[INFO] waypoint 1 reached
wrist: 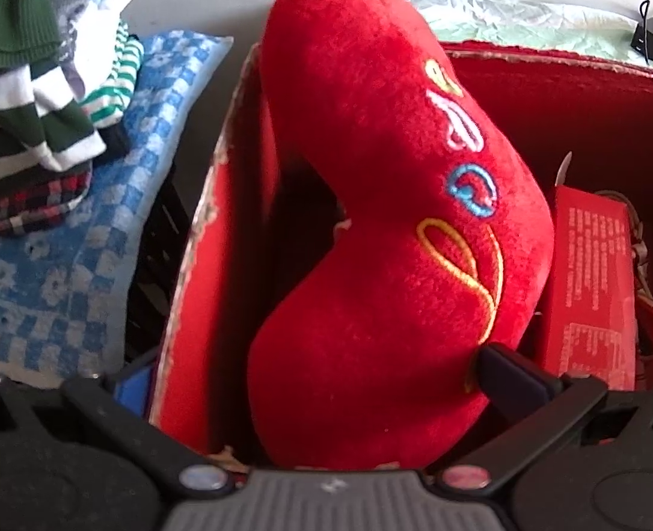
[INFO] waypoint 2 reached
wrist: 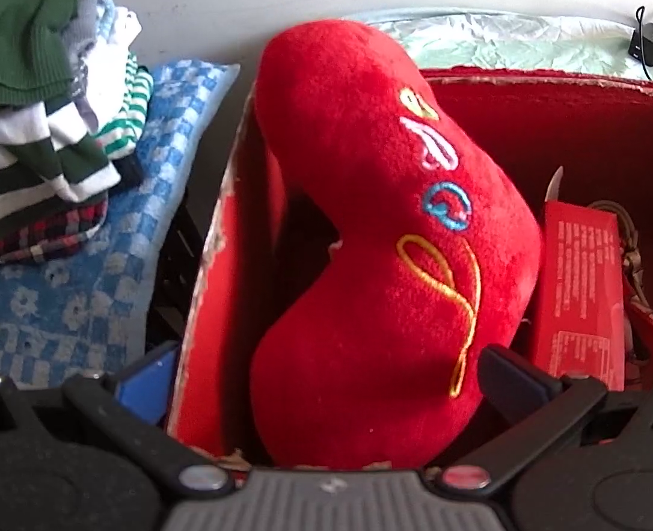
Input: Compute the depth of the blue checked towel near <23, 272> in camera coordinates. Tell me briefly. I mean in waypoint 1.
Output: The camera is 30.4 centimetres from the blue checked towel near <23, 272>.
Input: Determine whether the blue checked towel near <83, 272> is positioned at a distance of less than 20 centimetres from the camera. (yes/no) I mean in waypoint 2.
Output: No
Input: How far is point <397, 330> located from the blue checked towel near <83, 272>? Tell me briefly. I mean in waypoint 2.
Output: I get 29.9 centimetres.
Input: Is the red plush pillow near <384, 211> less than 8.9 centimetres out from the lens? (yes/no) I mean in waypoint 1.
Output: No
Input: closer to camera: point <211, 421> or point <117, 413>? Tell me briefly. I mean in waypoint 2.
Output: Point <117, 413>, I think.
